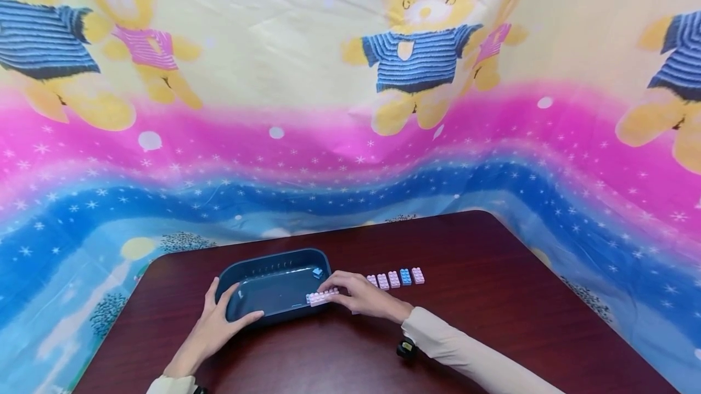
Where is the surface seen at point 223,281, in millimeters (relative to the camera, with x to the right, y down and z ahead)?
(-274, 205, 555)

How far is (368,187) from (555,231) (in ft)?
1.488

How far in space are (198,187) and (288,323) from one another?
388 mm

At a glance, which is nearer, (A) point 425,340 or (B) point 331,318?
(A) point 425,340

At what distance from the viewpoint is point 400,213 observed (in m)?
0.790

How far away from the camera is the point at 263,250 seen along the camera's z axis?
0.779 metres

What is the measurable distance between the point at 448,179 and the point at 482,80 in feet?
0.926

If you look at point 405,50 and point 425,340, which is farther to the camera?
point 405,50

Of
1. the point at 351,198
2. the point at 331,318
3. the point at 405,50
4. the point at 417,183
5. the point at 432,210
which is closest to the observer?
the point at 405,50

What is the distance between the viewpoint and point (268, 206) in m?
0.662

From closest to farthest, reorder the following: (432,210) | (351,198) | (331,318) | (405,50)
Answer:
(405,50) < (331,318) < (351,198) < (432,210)

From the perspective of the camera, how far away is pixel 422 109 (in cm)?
49.5

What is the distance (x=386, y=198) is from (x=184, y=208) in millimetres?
490

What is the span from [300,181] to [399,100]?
278 mm

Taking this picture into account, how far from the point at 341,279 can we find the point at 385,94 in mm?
389

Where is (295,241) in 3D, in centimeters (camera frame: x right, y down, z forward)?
(-16.2, 14.5, 75.8)

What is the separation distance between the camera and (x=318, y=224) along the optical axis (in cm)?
73.6

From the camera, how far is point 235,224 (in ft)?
2.208

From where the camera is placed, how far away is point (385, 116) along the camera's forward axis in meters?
0.496

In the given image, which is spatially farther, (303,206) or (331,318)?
(303,206)

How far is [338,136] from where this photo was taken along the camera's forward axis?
0.507 metres

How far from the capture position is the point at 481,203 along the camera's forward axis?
818mm

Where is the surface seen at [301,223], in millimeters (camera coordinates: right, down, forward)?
(-139, 82, 724)
